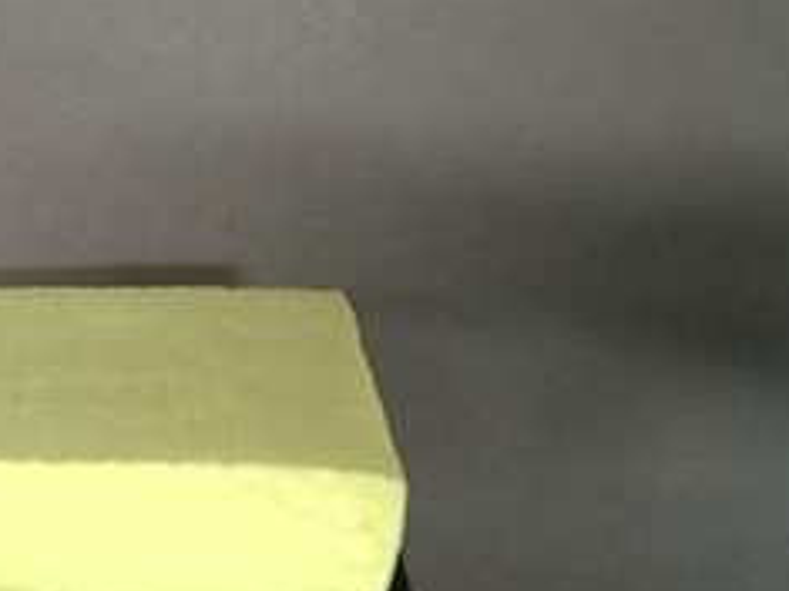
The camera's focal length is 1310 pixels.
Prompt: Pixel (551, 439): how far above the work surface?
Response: 0 mm.

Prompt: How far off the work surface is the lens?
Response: 198 mm.

